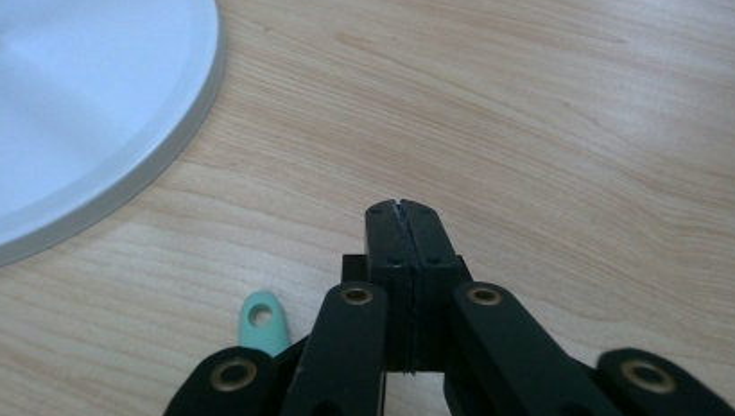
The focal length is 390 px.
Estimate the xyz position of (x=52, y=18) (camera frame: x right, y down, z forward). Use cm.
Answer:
(-14.4, -8.7, 17.7)

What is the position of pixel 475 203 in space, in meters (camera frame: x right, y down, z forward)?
(0.044, -0.002, 0.158)

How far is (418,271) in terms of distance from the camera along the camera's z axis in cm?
7.7

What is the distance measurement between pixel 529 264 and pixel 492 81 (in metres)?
0.093

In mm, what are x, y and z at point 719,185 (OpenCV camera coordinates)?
(153, -10, 169)

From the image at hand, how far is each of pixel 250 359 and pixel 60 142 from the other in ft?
0.472

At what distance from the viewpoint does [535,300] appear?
141 millimetres

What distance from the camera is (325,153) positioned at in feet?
0.543

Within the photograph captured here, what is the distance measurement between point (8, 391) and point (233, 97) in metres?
0.132

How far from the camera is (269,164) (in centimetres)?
16.2

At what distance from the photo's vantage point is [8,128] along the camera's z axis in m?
0.150

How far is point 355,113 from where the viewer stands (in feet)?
0.577

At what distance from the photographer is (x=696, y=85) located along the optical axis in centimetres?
19.5

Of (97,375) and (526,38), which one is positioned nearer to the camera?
(97,375)

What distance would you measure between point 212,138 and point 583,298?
16.0 cm

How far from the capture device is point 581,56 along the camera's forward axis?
20.1 cm

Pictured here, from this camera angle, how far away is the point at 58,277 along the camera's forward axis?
0.137 meters

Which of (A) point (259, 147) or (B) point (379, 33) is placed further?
(B) point (379, 33)

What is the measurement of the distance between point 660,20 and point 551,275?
0.175m

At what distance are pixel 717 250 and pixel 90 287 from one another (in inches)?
9.37

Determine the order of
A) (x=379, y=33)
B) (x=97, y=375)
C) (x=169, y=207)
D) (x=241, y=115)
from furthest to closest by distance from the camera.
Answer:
(x=379, y=33), (x=241, y=115), (x=169, y=207), (x=97, y=375)

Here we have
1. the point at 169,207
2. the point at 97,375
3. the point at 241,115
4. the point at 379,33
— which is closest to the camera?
the point at 97,375

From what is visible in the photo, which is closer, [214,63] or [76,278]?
[76,278]
